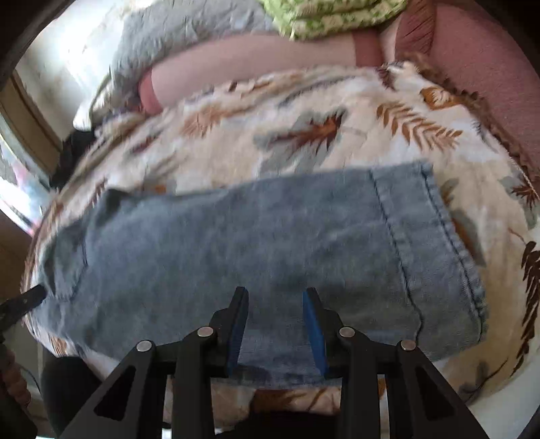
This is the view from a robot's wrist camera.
How much further from the lens than the spot at pixel (x=246, y=263) is the spot at pixel (x=405, y=130)? Roughly is fine.
0.06 metres
Please estimate how far the spot at pixel (x=410, y=254) lies from the spot at pixel (x=231, y=239). Roughly is fine.
0.15 metres
From this vantage point, how far off is the spot at pixel (x=181, y=309)? Roughly is fine.
0.16 metres
Give me the depth of the spot at pixel (x=396, y=241). Roughly is fine.
0.14 metres
what depth is the spot at pixel (x=410, y=254) at
Roughly is fine.
0.13 metres
Now find how far the spot at pixel (x=215, y=392) is from the spot at pixel (x=246, y=263). Roughly is fine.
0.11 metres
What depth does the camera see the spot at pixel (x=215, y=392) at? Roughly is fine.
0.13 metres
